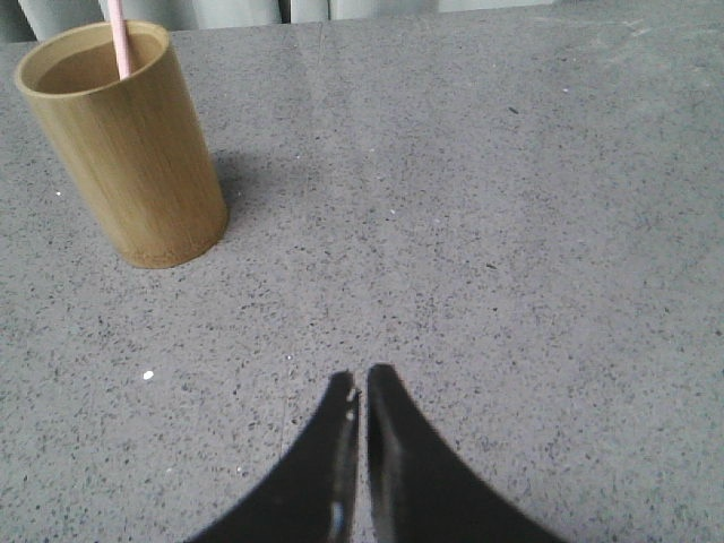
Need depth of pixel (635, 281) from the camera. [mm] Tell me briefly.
Along the camera's viewing axis, pixel (635, 281) is 331 millimeters out.

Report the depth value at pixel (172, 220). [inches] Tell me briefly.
Along the camera's viewing axis, pixel (172, 220) is 13 inches out.

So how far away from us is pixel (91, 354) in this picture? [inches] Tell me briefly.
Seen from the camera, pixel (91, 354) lies at a depth of 13 inches.

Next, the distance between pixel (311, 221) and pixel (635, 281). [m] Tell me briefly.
Measured in 3D, the distance from pixel (311, 221) to pixel (635, 281) is 0.21 meters.

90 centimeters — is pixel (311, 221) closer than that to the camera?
Yes.

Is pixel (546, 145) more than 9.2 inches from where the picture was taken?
Yes.

